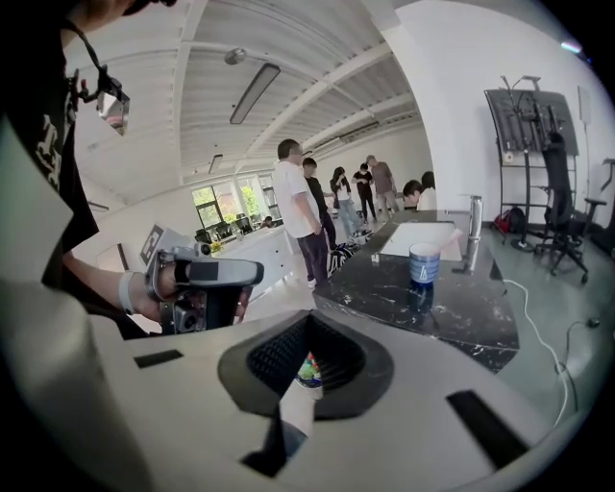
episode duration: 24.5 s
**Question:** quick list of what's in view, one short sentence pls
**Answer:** A cup on a dark marble counter, a group of people, an office chair, a white cable, windows and ceiling lights.

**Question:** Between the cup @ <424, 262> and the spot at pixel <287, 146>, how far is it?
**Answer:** 129 centimetres

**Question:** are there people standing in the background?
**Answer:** Yes, several people.

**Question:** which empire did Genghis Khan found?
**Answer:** The Mongol Empire

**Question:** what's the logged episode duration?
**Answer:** 24.5 s

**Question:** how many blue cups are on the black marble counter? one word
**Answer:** One

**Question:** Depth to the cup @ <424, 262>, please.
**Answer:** 28 centimetres

